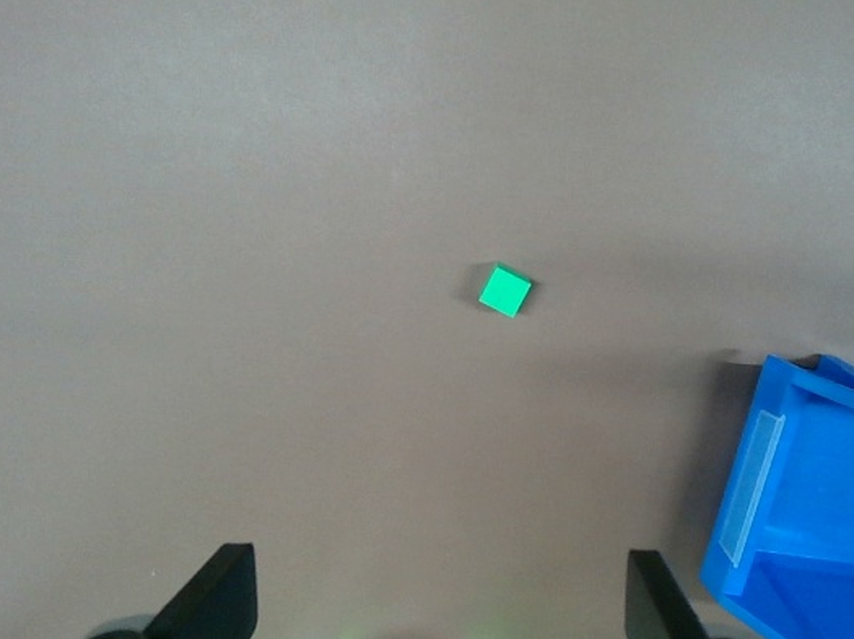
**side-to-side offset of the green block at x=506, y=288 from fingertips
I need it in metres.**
Roughly 0.032 m to the right.

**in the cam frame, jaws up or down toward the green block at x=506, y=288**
Should be up.

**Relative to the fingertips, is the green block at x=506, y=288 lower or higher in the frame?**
In the frame, the green block at x=506, y=288 appears higher than the fingertips.

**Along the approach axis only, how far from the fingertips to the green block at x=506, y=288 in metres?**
Around 0.419 m forward.

